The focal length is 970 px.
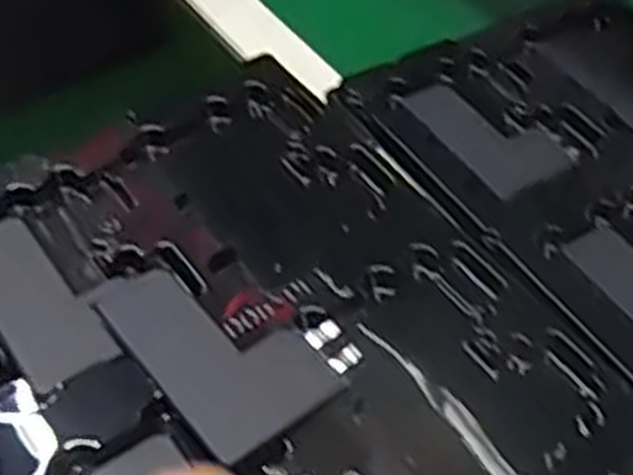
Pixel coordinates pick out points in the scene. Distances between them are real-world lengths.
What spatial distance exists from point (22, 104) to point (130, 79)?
65 mm

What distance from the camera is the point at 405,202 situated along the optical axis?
1.431 feet

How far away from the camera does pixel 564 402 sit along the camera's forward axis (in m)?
0.37

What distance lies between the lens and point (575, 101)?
1.749ft

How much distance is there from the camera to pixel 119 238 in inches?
17.07

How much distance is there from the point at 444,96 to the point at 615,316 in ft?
0.58

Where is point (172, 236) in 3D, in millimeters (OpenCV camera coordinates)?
(-63, -1, 435)

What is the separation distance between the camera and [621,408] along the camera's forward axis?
36.1 centimetres

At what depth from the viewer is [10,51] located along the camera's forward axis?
0.59 metres

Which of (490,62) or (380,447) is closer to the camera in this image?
(380,447)

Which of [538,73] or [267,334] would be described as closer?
[267,334]

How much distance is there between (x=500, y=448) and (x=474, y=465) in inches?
0.50

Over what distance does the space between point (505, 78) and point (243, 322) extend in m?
0.25

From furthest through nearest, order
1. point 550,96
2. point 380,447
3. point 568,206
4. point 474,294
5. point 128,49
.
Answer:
point 128,49
point 550,96
point 568,206
point 474,294
point 380,447

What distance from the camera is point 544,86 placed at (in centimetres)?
55.1

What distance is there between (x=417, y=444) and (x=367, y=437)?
1.9cm

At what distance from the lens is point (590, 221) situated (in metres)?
0.48

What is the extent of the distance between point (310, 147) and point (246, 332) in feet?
0.35

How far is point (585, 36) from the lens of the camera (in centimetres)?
57.9

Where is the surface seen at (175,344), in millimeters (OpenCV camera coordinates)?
(-54, 42, 388)

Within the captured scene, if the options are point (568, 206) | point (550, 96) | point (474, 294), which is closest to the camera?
point (474, 294)

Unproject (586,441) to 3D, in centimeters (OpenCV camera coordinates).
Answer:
(10.1, 7.6, 35.5)
